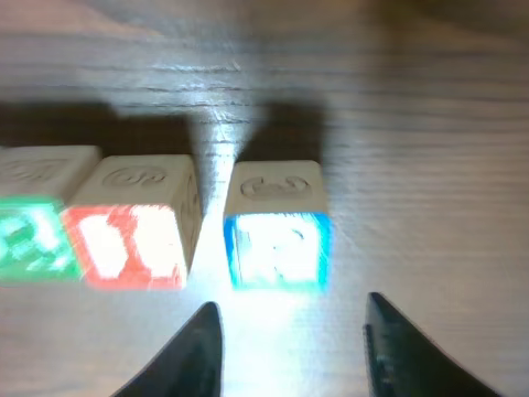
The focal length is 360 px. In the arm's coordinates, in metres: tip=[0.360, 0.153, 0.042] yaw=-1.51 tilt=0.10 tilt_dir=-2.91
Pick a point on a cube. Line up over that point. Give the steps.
Cube: pixel (135, 211)
Spot straight below the gripper: (283, 279)
Offset right in the picture ≈ -0.041 m
Offset up in the picture ≈ 0.026 m
Picture right, in the arm's axes = (cos(yaw), sin(yaw)) = (cos(-1.51), sin(-1.51)) = (0.061, -0.998)
Picture up, in the arm's axes = (-sin(yaw), cos(yaw)) = (0.998, 0.061)
Move = offset right × picture right + offset up × picture up = -0.041 × (0.061, -0.998) + 0.026 × (0.998, 0.061) = (0.023, 0.043) m
Target = tip + move = (0.360, 0.153) + (0.023, 0.043) = (0.383, 0.196) m
Length of the move = √(0.023² + 0.043²) = 0.049 m
Lined up before the move (within 0.02 m)? 0.049 ≥ 0.02, so no
